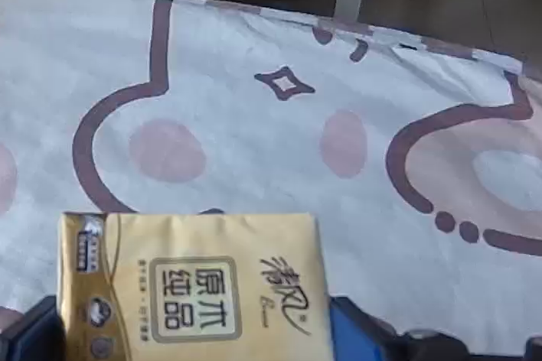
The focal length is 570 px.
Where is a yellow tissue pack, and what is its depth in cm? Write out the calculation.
Pixel: (178, 310)
Edges: (59, 310), (328, 310)
Size in pixels = 328 - 59 = 269 px
Real size ~ 6.2 cm
Distance = focal length * real size / size in pixels = 570 * 6.2 / 269 = 13.1 cm
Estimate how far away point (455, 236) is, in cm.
28.2
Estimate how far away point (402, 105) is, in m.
0.341
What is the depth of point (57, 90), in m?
0.351
